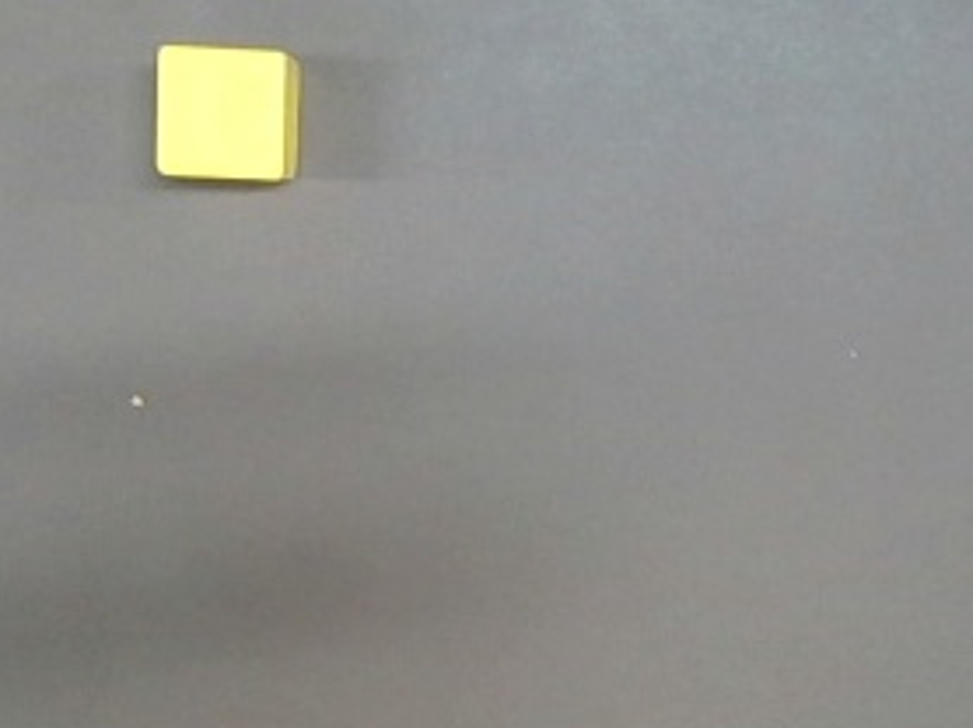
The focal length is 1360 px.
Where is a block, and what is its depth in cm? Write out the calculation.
Location: (222, 113)
Edge pixels: (155, 113), (302, 113)
Size in the image = 302 - 155 = 147 px
Physical size ≈ 5.6 cm
Distance from the camera = focal length × physical size / size in the image = 1360 × 5.6 / 147 = 51.8 cm
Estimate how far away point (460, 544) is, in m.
0.601
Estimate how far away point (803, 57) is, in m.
0.565
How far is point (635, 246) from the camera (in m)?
0.579
